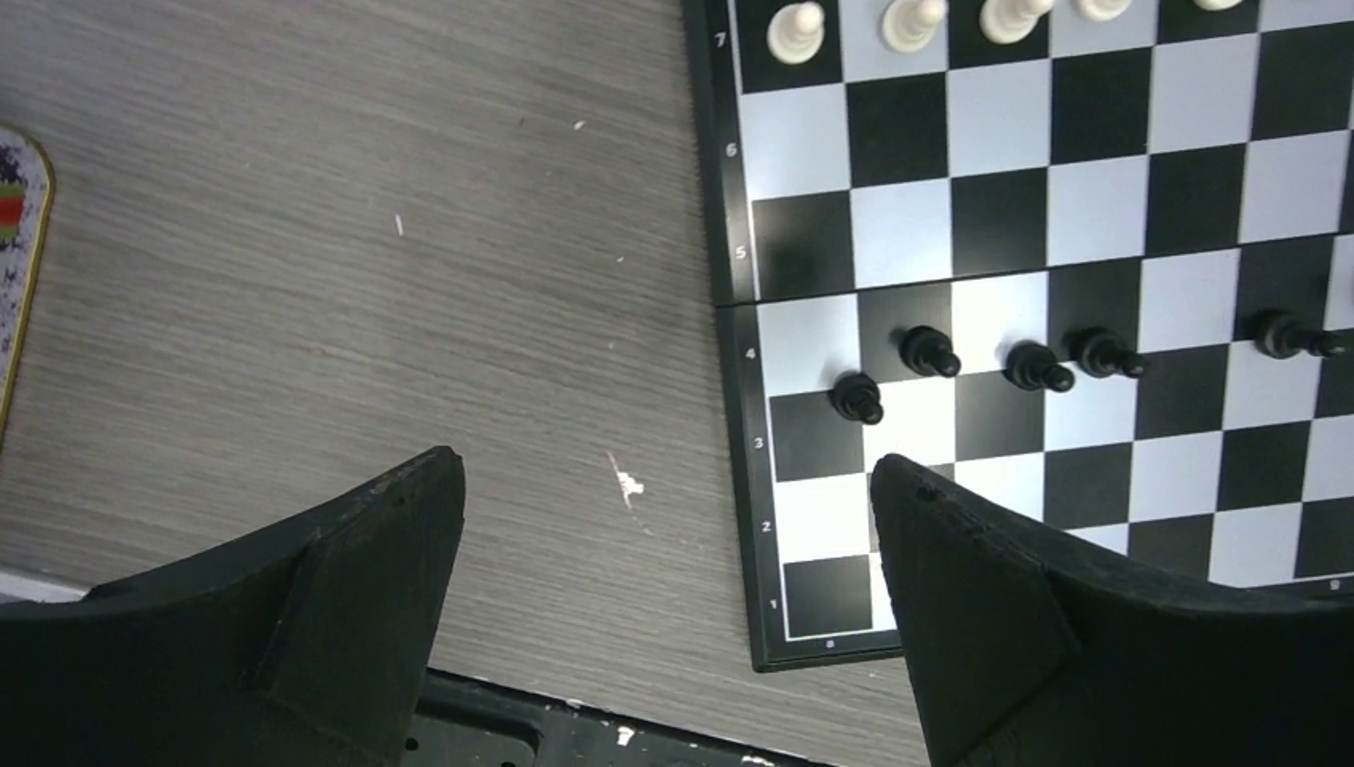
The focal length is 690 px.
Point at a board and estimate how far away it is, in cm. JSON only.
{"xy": [1056, 184], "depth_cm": 21.8}
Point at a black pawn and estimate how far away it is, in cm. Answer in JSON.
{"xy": [923, 350], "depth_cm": 22.3}
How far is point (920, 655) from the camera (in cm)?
12.0
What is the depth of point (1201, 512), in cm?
24.8
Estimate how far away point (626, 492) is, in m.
0.260
